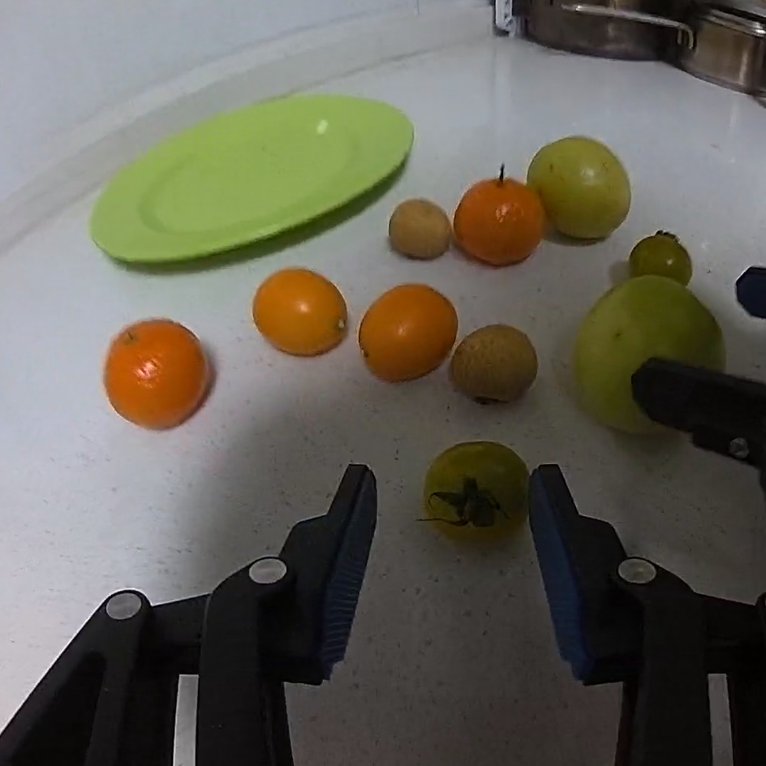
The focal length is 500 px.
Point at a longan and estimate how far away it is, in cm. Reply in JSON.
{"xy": [494, 363], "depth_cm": 16.1}
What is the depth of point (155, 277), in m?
0.235
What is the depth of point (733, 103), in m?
0.434
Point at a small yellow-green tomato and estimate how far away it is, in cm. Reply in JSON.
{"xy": [476, 501], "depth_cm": 12.3}
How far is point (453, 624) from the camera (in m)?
0.122
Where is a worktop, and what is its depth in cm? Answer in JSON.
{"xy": [54, 531], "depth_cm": 13.3}
